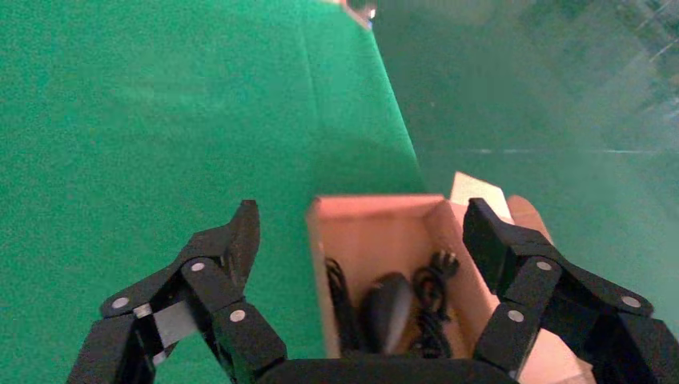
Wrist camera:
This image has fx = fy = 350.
Estimate the distance from the camera to the box at x=376, y=220.
A. 9.1 inches B. 34.2 inches C. 17.6 inches
C
Taking 60 inches as the threshold, is pixel x=544, y=46 beyond it from the camera?
A. Yes B. No
A
I want to know how far pixel x=383, y=308 is from the camera.
A. 14.7 inches B. 31.5 inches
A
Which of the mouse at x=387, y=308 or pixel x=186, y=267 is the shorter distance from the camera?
A. pixel x=186, y=267 B. the mouse at x=387, y=308
A
Estimate the camera's range to pixel x=121, y=174.
A. 14.9 inches B. 57.9 inches C. 23.5 inches D. 36.9 inches
A
